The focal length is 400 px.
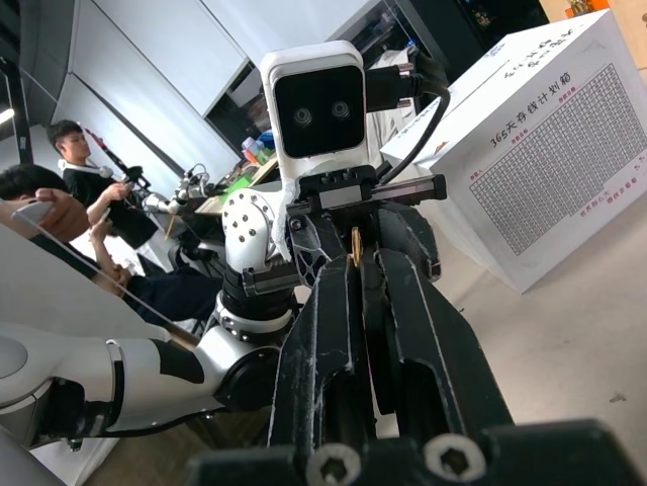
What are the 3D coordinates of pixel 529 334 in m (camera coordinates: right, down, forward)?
(0.165, 0.072, 0.311)

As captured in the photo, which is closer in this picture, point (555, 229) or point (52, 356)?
point (52, 356)

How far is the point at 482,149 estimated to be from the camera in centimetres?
29.5

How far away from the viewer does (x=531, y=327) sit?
12.43 inches

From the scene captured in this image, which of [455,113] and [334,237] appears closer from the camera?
[334,237]

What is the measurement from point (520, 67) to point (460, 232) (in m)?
0.141

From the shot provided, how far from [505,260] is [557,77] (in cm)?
13.9

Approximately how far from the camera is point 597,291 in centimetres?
30.4

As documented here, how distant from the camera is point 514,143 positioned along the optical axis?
11.56 inches

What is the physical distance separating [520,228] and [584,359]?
104 mm

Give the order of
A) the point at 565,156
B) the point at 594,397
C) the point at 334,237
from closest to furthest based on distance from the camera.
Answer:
the point at 334,237, the point at 594,397, the point at 565,156

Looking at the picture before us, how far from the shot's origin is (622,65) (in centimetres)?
27.8

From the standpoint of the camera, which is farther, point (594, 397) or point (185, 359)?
point (185, 359)

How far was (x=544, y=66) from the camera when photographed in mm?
276

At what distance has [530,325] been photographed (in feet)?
1.041

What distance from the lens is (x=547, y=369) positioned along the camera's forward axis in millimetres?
280

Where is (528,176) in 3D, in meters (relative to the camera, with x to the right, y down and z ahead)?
(0.159, -0.050, 0.302)

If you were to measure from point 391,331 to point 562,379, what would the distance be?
0.262 m

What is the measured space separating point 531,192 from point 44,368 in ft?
1.181

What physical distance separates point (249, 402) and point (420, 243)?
0.897ft

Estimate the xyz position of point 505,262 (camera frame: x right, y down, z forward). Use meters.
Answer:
(0.153, 0.016, 0.325)

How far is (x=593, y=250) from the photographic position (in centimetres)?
33.0

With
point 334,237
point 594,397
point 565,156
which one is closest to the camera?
point 334,237
